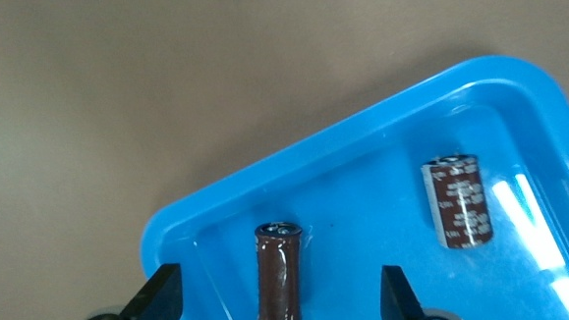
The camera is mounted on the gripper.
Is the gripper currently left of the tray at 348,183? Yes.
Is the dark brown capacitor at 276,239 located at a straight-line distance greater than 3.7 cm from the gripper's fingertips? Yes.
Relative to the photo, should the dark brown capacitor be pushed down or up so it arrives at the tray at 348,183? Up.
